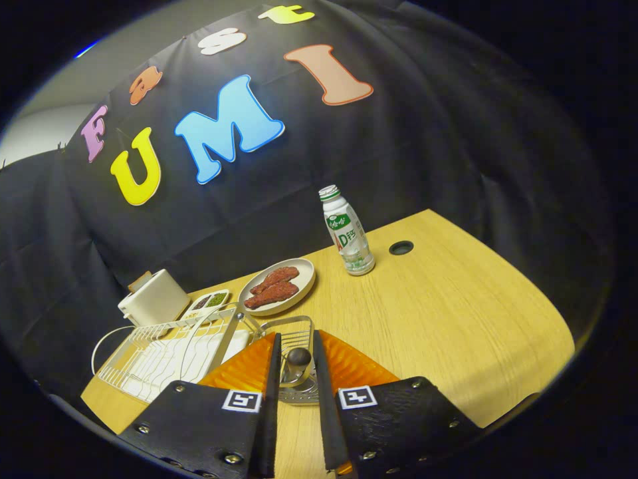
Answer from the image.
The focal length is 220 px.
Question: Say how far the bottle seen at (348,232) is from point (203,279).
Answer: Looks like 61.5 centimeters.

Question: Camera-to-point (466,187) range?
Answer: Around 55.2 centimeters.

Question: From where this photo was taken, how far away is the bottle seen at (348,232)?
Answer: 37.2 centimeters or so.

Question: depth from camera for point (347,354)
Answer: Around 10.5 centimeters.

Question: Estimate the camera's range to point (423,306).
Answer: Maybe 26.2 centimeters.

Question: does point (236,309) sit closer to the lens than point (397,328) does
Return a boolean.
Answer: false

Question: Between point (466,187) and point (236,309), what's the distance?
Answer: Best guess: 71.6 centimeters.

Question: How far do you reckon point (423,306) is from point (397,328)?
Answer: That's roughly 5.3 centimeters.

